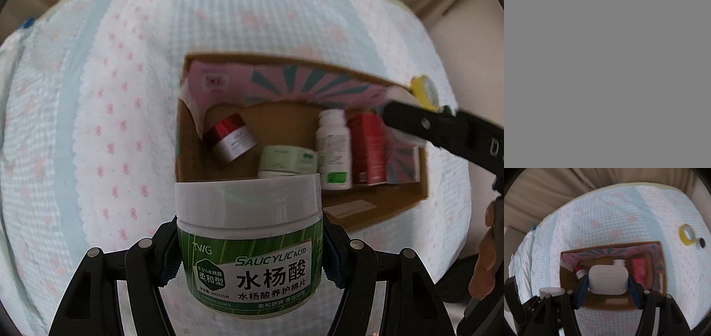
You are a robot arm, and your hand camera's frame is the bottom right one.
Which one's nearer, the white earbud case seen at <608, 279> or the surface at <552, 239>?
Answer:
the white earbud case seen at <608, 279>
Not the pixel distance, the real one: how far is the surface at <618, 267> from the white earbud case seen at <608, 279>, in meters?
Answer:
0.021 m
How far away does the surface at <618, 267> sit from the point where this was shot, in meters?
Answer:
0.103 m
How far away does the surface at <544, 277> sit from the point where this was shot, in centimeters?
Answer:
34.0 cm
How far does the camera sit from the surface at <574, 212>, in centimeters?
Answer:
38.3 cm
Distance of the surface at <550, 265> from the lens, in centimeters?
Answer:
34.5 cm
